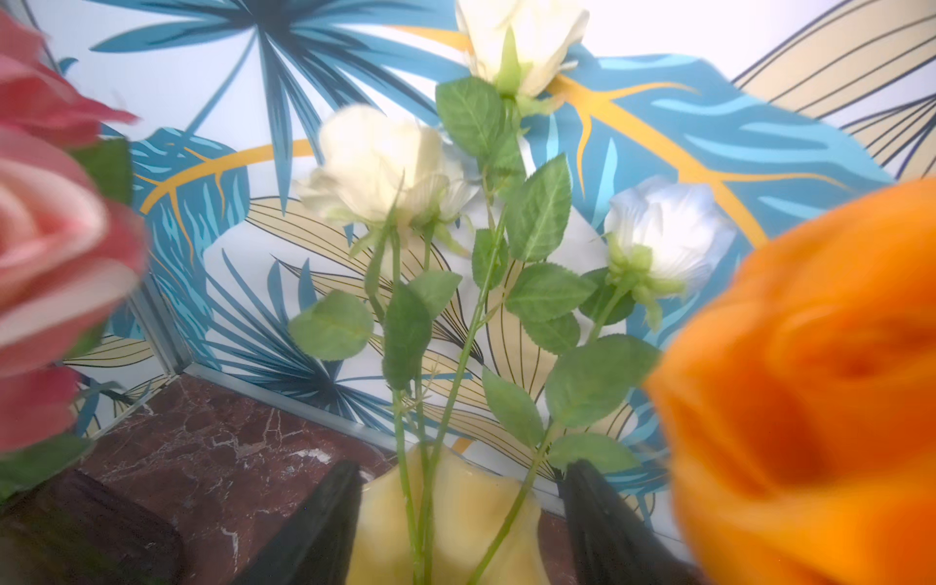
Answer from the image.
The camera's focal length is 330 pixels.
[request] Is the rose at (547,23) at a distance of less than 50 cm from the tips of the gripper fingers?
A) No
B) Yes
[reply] B
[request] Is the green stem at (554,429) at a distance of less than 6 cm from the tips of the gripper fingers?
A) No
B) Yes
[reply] A
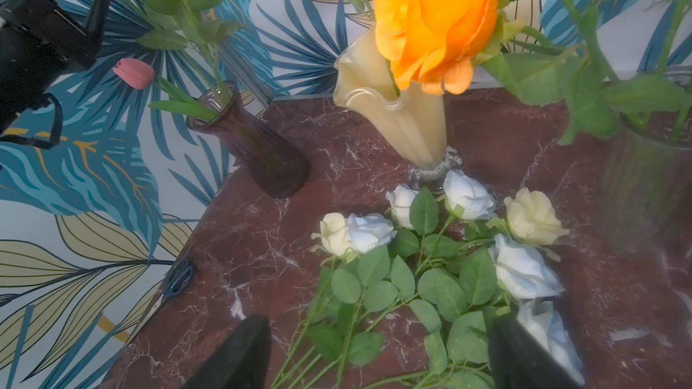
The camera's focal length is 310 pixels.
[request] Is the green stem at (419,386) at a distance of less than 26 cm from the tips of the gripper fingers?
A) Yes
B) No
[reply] B
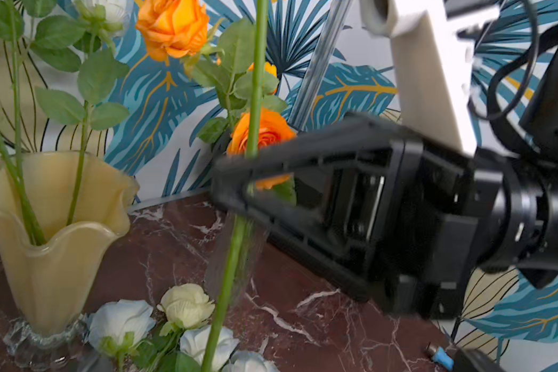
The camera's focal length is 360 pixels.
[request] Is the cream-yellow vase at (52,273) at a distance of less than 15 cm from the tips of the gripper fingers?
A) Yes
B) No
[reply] B
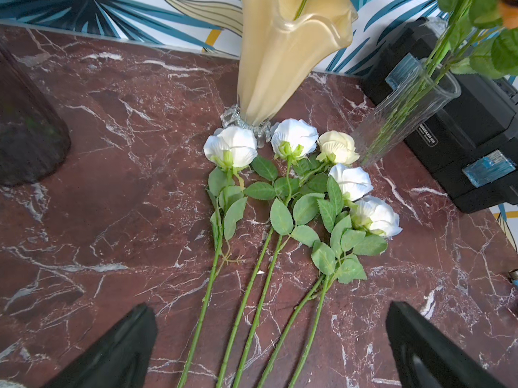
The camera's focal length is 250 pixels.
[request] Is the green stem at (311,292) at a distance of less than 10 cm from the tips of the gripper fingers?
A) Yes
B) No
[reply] B
